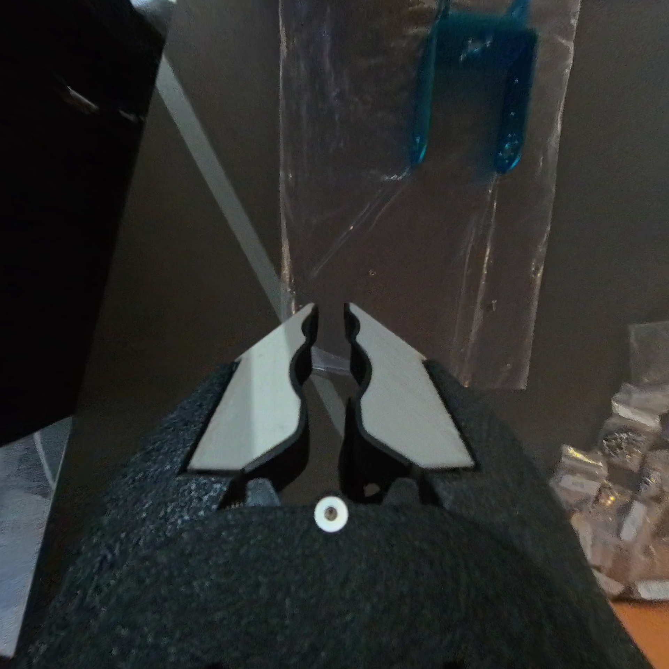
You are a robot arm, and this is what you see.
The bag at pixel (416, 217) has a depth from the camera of 7 inches.
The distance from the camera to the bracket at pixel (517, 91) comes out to 6 inches.
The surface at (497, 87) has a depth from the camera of 7 inches.
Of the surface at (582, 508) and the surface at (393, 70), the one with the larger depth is the surface at (582, 508).
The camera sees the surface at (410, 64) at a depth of 7 inches.
